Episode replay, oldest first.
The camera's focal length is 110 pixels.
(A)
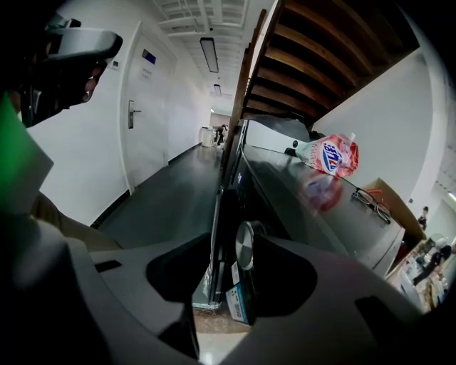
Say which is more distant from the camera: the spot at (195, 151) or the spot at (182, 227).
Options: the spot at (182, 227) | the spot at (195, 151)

the spot at (195, 151)

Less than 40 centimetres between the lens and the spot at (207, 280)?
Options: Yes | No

Yes

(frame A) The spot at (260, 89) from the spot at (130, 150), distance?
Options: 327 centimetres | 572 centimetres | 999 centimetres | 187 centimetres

187 centimetres

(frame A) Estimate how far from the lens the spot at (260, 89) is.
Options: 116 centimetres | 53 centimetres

116 centimetres

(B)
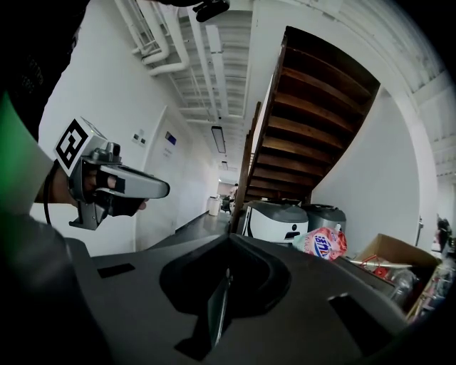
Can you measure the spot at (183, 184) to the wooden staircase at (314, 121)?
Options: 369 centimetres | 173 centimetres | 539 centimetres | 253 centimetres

253 centimetres

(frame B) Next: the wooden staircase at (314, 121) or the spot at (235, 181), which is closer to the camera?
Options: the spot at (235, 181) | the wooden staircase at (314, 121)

the wooden staircase at (314, 121)

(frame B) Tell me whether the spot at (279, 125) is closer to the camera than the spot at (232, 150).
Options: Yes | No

Yes

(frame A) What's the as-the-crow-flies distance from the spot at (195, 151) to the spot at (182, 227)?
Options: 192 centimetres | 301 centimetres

301 centimetres

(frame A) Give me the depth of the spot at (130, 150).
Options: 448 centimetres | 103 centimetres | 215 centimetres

103 centimetres

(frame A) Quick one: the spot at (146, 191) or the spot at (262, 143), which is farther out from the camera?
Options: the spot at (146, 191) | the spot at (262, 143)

the spot at (146, 191)

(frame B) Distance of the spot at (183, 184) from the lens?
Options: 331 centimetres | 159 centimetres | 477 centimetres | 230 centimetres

230 centimetres

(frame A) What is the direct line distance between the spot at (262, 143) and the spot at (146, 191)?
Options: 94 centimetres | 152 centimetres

152 centimetres

